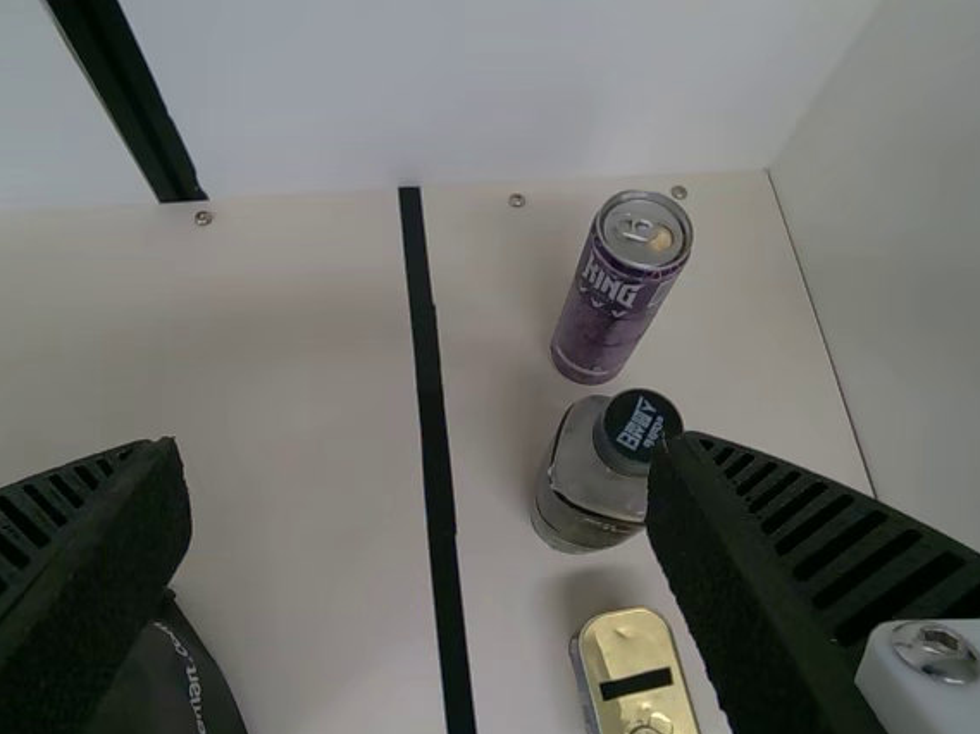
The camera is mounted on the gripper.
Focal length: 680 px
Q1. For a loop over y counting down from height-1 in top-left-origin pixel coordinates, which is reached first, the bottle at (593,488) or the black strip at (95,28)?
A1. The bottle

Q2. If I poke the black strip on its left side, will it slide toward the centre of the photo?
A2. Yes

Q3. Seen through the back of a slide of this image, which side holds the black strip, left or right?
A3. Right

